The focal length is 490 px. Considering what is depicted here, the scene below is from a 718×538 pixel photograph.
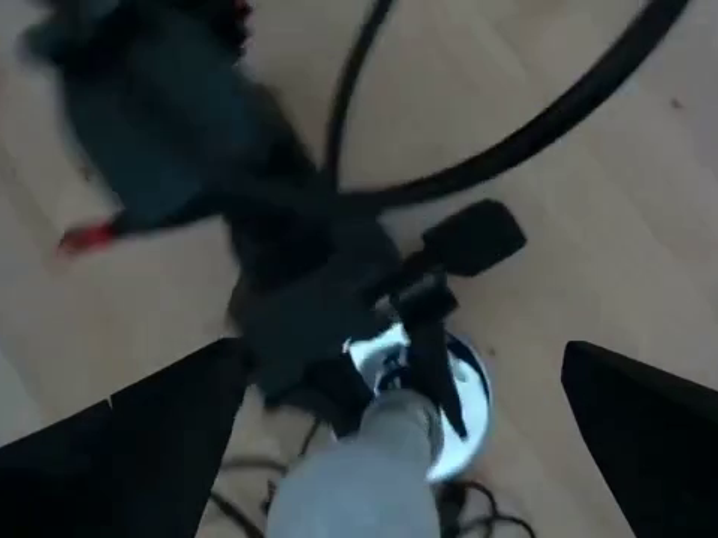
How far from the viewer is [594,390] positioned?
0.093 metres

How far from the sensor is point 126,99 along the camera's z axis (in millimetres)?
142

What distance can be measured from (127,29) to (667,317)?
30.3 centimetres

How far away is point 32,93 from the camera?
33.7 centimetres

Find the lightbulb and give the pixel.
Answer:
[359, 478]

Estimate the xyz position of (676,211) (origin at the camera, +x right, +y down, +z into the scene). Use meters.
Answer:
(0.184, -0.033, 0.281)

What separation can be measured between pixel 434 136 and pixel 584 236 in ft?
0.354

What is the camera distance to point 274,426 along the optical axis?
317 mm

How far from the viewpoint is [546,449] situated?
293mm

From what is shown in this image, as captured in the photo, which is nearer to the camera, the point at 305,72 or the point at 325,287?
the point at 325,287

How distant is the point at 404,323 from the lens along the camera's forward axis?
220 mm

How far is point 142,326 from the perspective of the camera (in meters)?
0.328

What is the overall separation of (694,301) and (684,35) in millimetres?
153

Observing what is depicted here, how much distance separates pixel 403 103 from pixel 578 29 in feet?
0.363

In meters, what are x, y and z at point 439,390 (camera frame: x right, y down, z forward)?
(0.038, 0.058, 0.230)

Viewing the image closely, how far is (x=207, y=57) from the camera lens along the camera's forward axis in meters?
0.149

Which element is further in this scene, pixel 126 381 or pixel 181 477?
pixel 126 381

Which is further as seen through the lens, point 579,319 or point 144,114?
point 579,319
